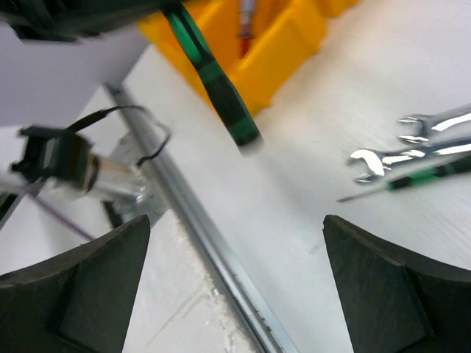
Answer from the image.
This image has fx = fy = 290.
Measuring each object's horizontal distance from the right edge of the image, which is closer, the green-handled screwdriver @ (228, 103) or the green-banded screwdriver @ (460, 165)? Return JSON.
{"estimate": "the green-banded screwdriver"}
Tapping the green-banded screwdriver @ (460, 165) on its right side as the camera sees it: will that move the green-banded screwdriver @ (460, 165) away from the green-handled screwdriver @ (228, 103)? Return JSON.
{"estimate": "no"}
